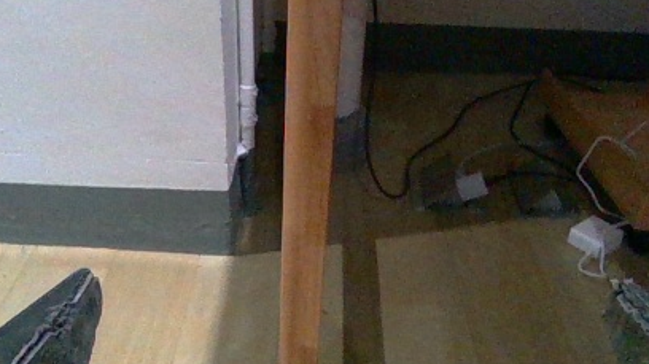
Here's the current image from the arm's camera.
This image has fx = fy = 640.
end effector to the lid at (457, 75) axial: no lid in view
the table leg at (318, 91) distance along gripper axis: 35 cm
